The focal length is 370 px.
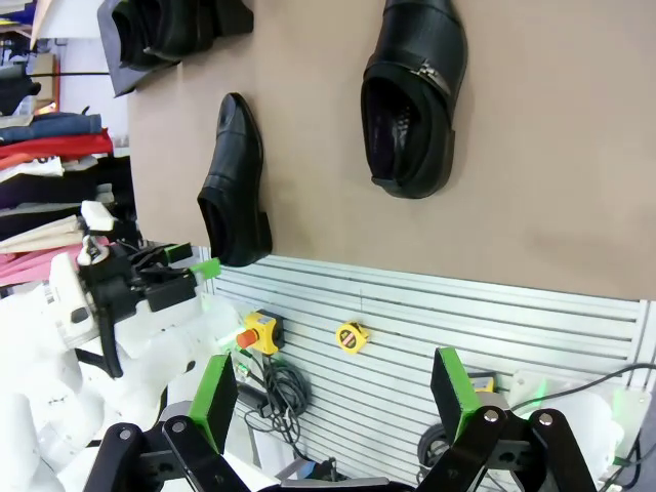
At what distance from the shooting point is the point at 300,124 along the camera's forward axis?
51.0cm

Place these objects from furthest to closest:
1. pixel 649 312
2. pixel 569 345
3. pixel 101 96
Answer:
1. pixel 101 96
2. pixel 569 345
3. pixel 649 312

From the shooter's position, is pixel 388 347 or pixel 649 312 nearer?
pixel 649 312

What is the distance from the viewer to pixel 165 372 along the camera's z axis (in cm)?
73.7

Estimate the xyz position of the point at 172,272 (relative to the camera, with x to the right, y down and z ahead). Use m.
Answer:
(-0.192, 0.025, 0.431)

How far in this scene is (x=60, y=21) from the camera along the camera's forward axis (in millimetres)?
2457

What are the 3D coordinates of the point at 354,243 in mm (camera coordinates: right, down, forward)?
(34, -11, 503)

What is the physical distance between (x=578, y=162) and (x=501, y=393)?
39.5 cm

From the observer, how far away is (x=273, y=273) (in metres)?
0.826

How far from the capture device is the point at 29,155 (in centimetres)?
119.7

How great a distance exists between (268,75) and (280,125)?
8.6 centimetres

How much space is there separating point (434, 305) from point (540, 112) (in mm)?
365

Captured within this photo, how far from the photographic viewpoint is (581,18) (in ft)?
0.853

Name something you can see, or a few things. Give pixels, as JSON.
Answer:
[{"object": "stand", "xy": [116, 62]}]

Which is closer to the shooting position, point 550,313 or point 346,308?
point 550,313

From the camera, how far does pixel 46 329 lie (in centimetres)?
31.6

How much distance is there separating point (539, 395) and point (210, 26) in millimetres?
767

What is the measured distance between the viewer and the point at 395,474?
2.435ft
